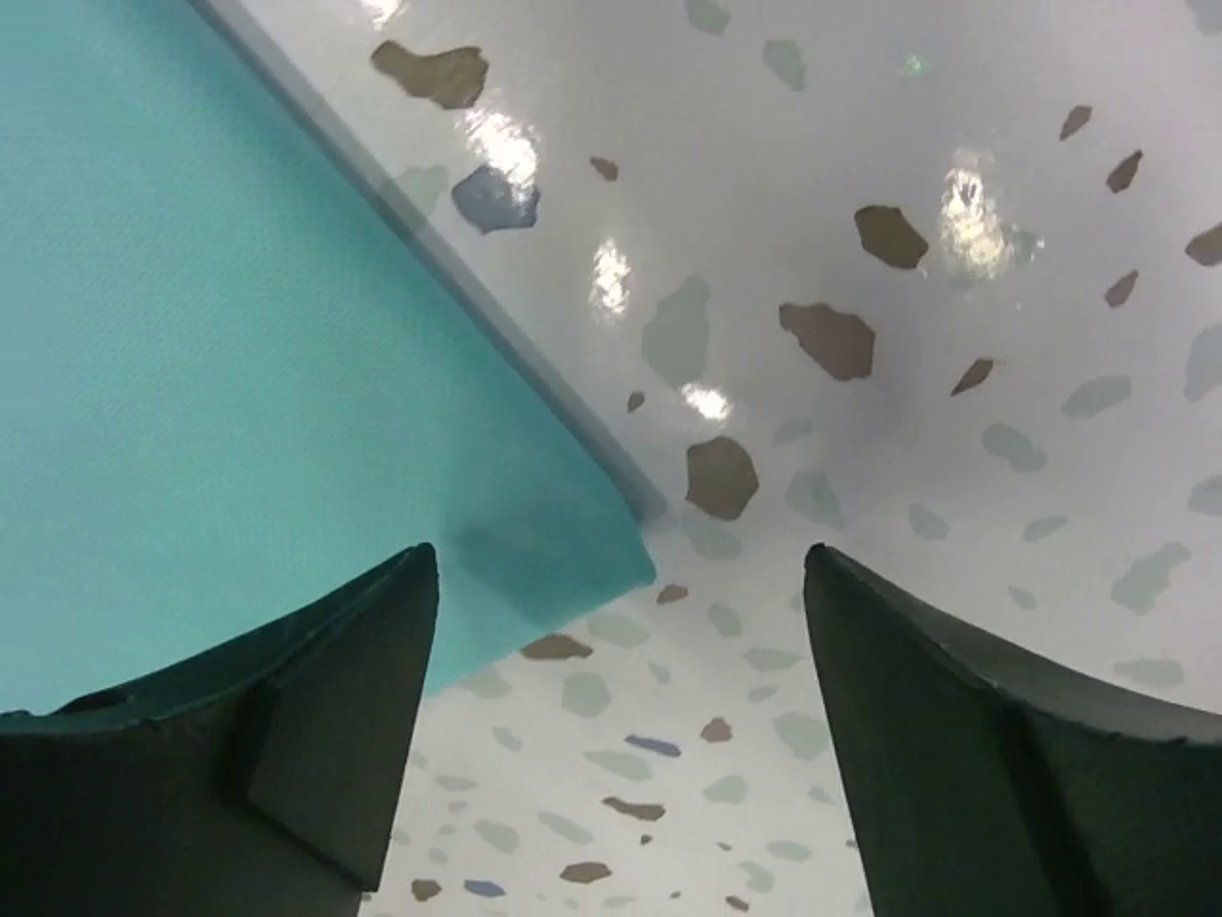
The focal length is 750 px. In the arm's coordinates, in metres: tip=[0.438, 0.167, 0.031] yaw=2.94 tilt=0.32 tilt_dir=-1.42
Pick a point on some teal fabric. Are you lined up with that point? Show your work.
Teal fabric: at (252, 405)
Where the gripper would land: (628, 510)
Offset right in the image ≈ -0.081 m
Offset up in the image ≈ 0.021 m
Image right, in the arm's axes = (cos(yaw), sin(yaw)) = (cos(2.94), sin(2.94)) = (-0.980, 0.200)
Image up, in the arm's axes = (-sin(yaw), cos(yaw)) = (-0.200, -0.980)
Move = offset right * image right + offset up * image up = -0.081 * (-0.980, 0.200) + 0.021 * (-0.200, -0.980) = (0.075, -0.037) m
Goal = tip + move = (0.438, 0.167) + (0.075, -0.037) = (0.513, 0.130) m
Length of the move = sqrt(0.075^2 + (-0.037)^2) = 0.084 m
Lined up (within 0.02 m)? 0.084 >= 0.02, so no
